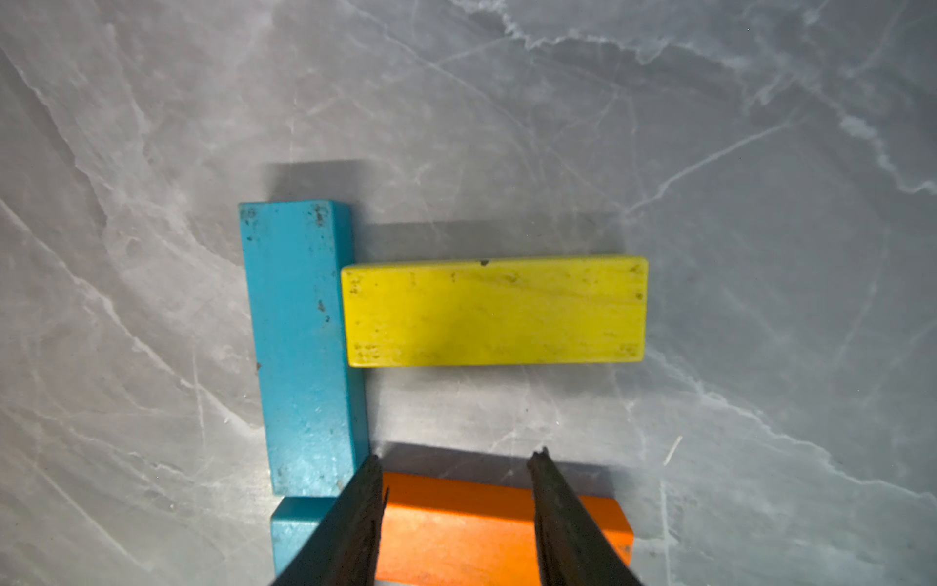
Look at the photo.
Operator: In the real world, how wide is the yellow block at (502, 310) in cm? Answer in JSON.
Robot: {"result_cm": 3.0}
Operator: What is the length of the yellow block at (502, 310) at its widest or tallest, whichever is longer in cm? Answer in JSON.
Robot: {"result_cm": 9.0}
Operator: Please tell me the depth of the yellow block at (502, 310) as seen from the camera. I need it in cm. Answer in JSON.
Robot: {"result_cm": 9.8}
